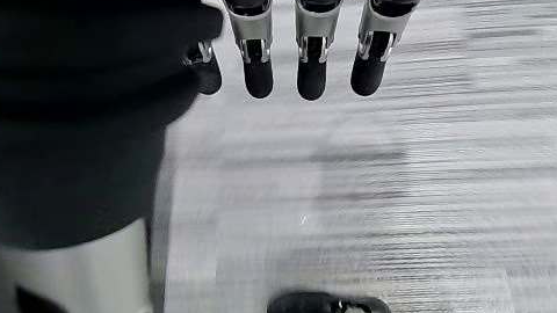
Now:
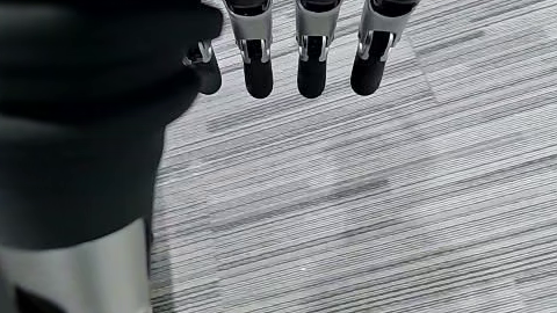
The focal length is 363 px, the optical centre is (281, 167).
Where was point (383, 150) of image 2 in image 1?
[408, 123]
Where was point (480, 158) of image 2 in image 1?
[503, 152]
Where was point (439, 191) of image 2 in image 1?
[453, 175]
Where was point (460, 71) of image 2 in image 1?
[507, 63]
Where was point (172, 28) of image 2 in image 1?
on the gripper
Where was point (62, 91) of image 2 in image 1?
on the gripper
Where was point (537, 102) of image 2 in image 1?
out of view
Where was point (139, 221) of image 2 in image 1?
on the gripper
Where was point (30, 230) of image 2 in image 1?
on the gripper
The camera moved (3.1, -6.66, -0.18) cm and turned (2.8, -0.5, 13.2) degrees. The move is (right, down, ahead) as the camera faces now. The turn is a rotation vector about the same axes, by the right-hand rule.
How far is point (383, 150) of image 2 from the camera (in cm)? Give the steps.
In image 1: (408, 123)
Lens distortion: small
Without the rotation = (408, 123) rotated by (-2.8, 0.5, -13.2) degrees = (399, 113)
Shift in y = 113 − 150 = -37 px
Pixels from centre = 113 − 167 = -54 px
Depth = (focal length × move down − pixels from centre × move ahead) ÷ shift = (363 × (-6.66) − (-54) × (-0.18)) ÷ (-37) = (-2417.58 − 9.72) ÷ (-37) = -2427.3 ÷ (-37) = 65.6 cm
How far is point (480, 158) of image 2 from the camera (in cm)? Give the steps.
In image 1: (503, 152)
Lens distortion: small
Without the rotation = (503, 152) rotated by (-2.8, 0.5, -13.2) degrees = (499, 119)
Shift in y = 119 − 158 = -39 px
Pixels from centre = 119 − 167 = -48 px
Depth = (focal length × move down − pixels from centre × move ahead) ÷ shift = (363 × (-6.66) − (-48) × (-0.18)) ÷ (-39) = (-2417.58 − 8.64) ÷ (-39) = -2426.22 ÷ (-39) = 62.2 cm
